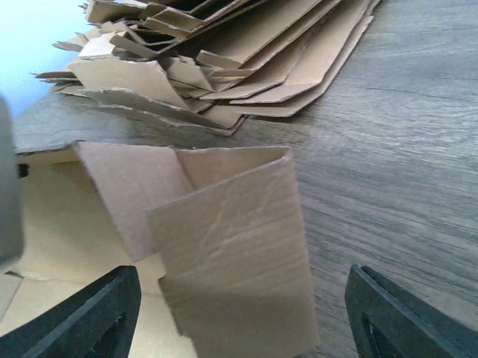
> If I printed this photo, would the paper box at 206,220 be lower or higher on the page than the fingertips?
The paper box at 206,220 is higher in the photo.
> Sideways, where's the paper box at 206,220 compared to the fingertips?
The left/right gap between the gripper fingers and the paper box at 206,220 measures 0.4 inches left.
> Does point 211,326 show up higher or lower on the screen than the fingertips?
In the picture, point 211,326 appears lower than the fingertips.
